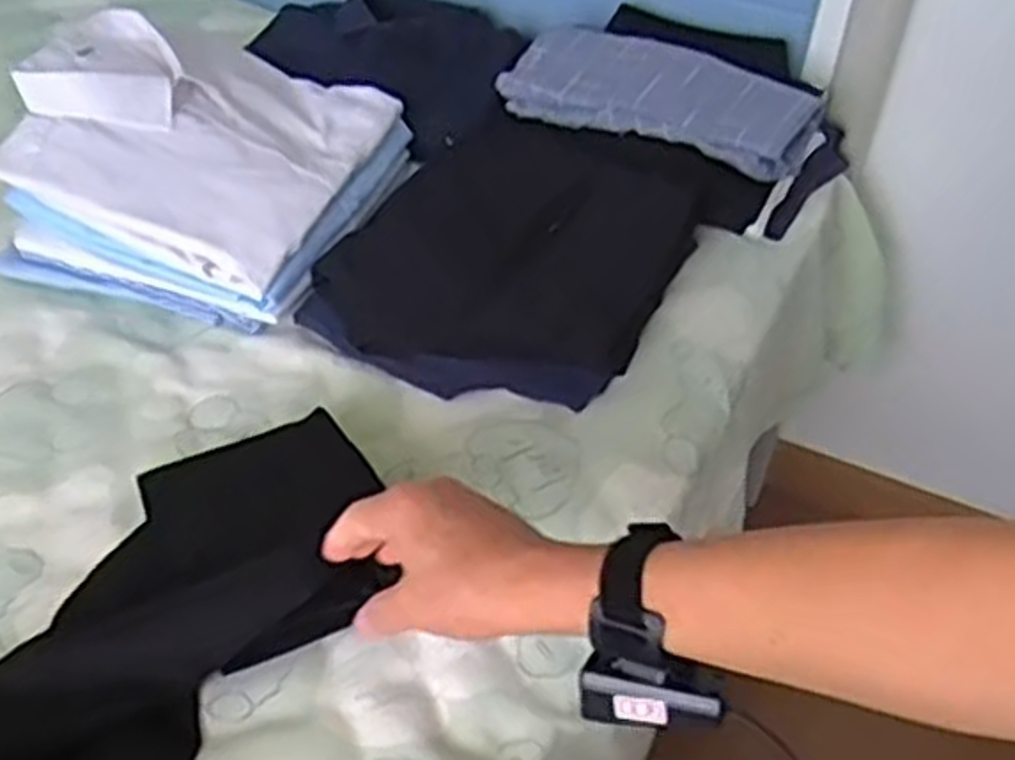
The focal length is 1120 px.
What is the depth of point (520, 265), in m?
0.903
